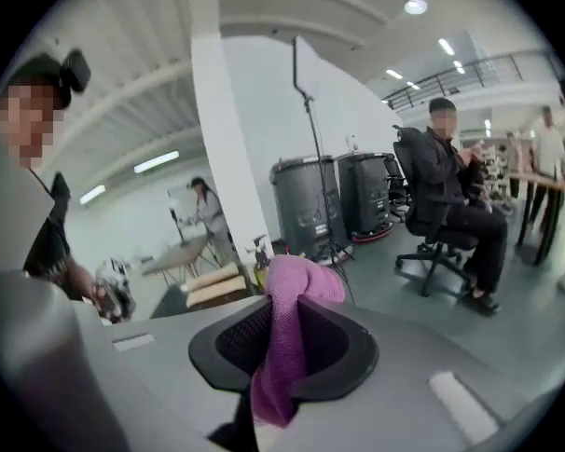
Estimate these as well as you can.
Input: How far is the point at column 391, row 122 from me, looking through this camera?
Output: About 6.5 ft.
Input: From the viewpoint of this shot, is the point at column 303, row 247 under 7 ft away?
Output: Yes.
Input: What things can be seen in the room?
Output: There are people, large dark bins, an office chair, a thin stand, tables, ceiling lights and a purple cloth in a black gripper.
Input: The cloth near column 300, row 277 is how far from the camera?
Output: About 0.4 ft.
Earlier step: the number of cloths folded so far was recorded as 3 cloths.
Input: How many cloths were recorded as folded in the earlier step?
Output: 3 cloths
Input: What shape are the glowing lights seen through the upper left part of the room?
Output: They are long, thin strips.
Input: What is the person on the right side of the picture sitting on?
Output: The person is sitting on a black wheeled office chair.
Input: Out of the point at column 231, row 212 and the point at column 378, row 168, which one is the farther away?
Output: The point at column 378, row 168.
